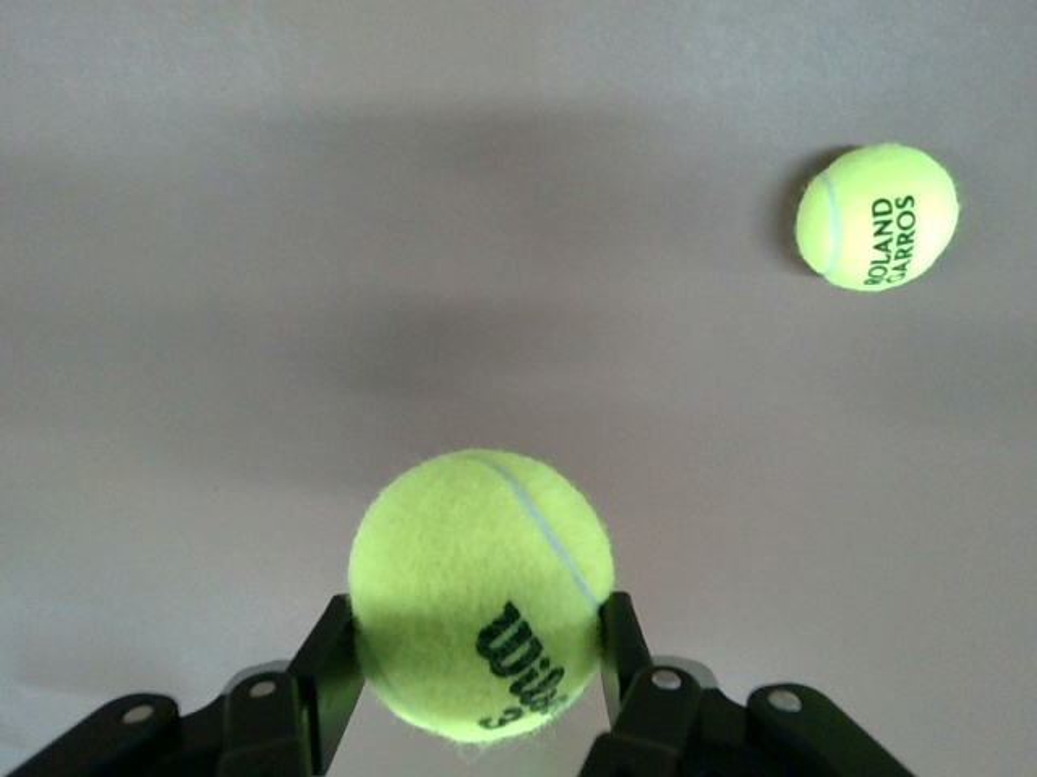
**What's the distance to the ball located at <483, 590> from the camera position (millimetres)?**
121 millimetres.

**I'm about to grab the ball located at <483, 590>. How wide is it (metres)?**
0.056 metres.

